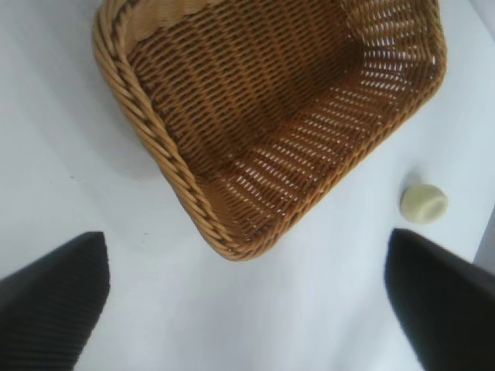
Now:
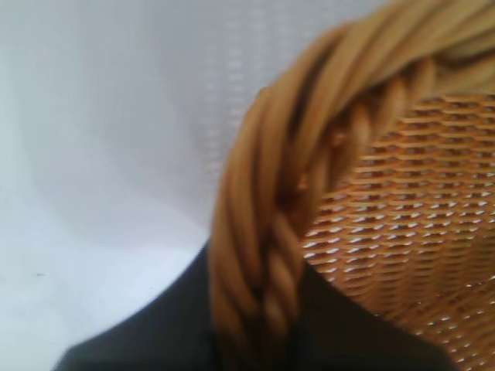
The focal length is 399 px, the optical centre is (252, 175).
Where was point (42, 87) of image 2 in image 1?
[53, 37]
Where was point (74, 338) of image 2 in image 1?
[94, 215]
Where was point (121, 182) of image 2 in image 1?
[108, 97]
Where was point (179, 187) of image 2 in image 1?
hidden
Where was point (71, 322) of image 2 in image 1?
[91, 202]
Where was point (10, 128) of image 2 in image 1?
[37, 64]
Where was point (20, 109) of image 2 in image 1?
[42, 51]
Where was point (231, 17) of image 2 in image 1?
out of view
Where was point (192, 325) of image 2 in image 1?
on the gripper
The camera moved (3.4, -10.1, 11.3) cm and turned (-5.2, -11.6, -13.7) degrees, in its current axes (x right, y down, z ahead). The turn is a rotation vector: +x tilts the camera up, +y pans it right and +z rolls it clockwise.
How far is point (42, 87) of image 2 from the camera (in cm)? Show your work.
In image 1: (53, 37)
Lens distortion: small
With the camera's turn undone = (53, 37) rotated by (5.2, 11.6, 13.7) degrees = (180, -27)
Disparity in x = 180 − 42 = 138 px
Pixels from centre = 180 − 252 = -72 px
Depth = (focal length × move right − pixels from centre × move ahead) / disparity = (399 × 3.4 − (-72) × 11.3) / 138 = (1356.6 − (-813.6)) / 138 = 2170.2 / 138 = 15.7 cm
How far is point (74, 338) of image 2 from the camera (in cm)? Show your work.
In image 1: (94, 215)
Lens distortion: small
With the camera's turn undone = (94, 215) rotated by (5.2, 11.6, 13.7) degrees = (181, 151)
Disparity in y = 151 − 338 = -187 px
Pixels from centre = 151 − 175 = -24 px
Depth = (focal length × move down − pixels from centre × move ahead) / disparity = (399 × (-10.1) − (-24) × 11.3) / (-187) = (-4029.9 − (-271.2)) / (-187) = -3758.7 / (-187) = 20.1 cm
